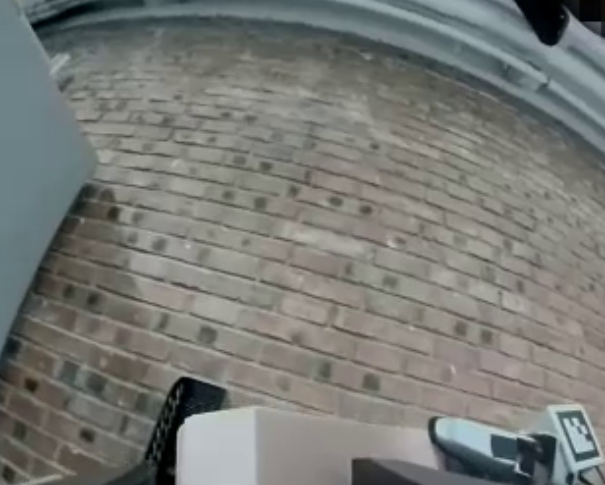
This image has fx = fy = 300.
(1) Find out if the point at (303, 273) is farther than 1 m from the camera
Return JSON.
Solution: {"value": false}
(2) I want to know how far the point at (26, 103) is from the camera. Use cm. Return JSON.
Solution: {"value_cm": 41.8}
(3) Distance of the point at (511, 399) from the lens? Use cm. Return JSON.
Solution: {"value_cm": 60.2}
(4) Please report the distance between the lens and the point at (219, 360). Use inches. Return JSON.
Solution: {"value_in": 21.6}
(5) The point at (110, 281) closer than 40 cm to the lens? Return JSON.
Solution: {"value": false}
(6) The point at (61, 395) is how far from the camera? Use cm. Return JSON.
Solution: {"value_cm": 44.8}
